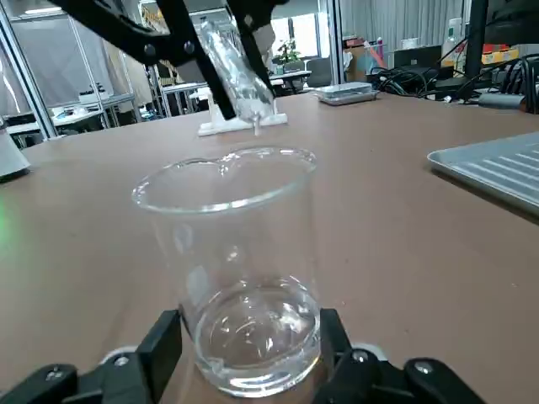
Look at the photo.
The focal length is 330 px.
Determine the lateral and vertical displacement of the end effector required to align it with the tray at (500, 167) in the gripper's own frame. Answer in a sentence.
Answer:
Go 249 millimetres right and 70 millimetres up.
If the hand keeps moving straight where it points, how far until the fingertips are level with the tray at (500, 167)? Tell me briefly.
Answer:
194 millimetres in the pointing direction.
